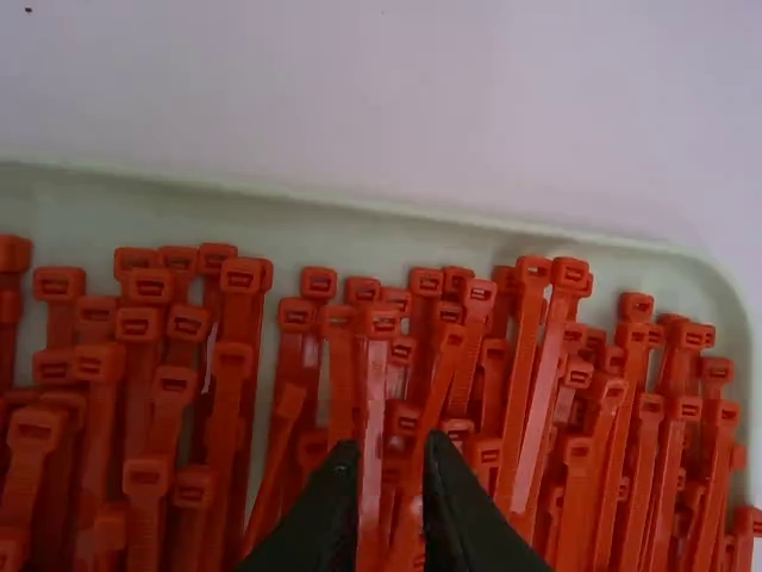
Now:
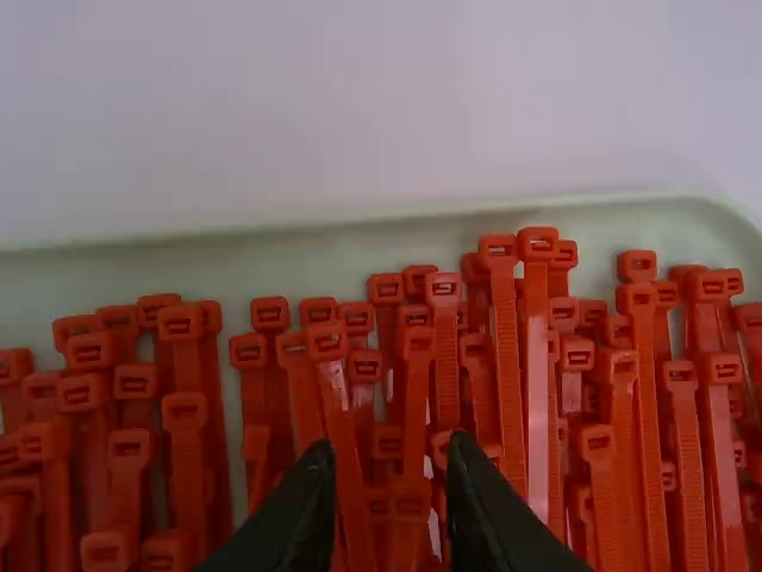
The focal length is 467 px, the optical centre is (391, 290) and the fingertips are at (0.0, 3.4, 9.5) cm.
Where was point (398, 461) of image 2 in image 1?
[411, 438]
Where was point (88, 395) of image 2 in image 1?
[146, 328]
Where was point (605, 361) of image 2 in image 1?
[599, 384]
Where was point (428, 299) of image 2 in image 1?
[464, 300]
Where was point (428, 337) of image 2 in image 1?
[461, 335]
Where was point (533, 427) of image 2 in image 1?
[530, 429]
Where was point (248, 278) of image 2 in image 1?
[302, 245]
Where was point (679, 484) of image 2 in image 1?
[630, 497]
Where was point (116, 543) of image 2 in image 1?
[158, 470]
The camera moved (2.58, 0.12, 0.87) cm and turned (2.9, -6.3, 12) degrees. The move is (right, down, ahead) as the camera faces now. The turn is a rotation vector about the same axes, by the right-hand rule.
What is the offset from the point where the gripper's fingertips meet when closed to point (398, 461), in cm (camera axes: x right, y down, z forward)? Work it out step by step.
Match in image 1: (411, 438)
Lens distortion: small
With the camera's turn undone = (411, 438) rotated by (-2.9, 6.3, -12) degrees = (497, 454)
Shift in x = 497 - 398 = 99 px
Pixels from centre = 497 - 391 = 106 px
Depth = (focal length * move right - pixels from centre * move ahead) / shift = (467 * 2.58 - 106 * 0.87) / 99 = (1204.86 - 92.22) / 99 = 1112.64 / 99 = 11.2 cm
Right of the camera = (x - centre x) * depth / focal length = (398 - 391) * 11.2 / 467 = 0.2 cm
Down from the camera = (y - centre y) * depth / focal length = (461 - 290) * 11.2 / 467 = 4.1 cm
From the fingertips = (right, down, depth) - fingertips = (0.2, 4.1, 11.2) - (0.0, 3.4, 9.5) = (0.2, 0.7, 1.7) cm
Is that point where the fingertips would close? maybe
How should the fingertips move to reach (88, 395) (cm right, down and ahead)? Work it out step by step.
Match in image 1: (146, 328)
Lens distortion: small
With the camera's turn undone = (146, 328) rotated by (-2.9, 6.3, -12) degrees = (221, 392)
Shift in x = 221 - 88 = 133 px
Pixels from centre = 221 - 391 = -170 px
Depth = (focal length * move right - pixels from centre * move ahead) / shift = (467 * 2.58 - (-170) * 0.87) / 133 = (1204.86 - (-147.9)) / 133 = 1352.76 / 133 = 10.2 cm
Right of the camera = (x - centre x) * depth / focal length = (88 - 391) * 10.2 / 467 = -6.6 cm
Down from the camera = (y - centre y) * depth / focal length = (395 - 290) * 10.2 / 467 = 2.3 cm
From the fingertips = (right, down, depth) - fingertips = (-6.6, 2.3, 10.2) - (0.0, 3.4, 9.5) = (-6.6, -1.1, 0.7) cm
Is that point where the fingertips would close? no
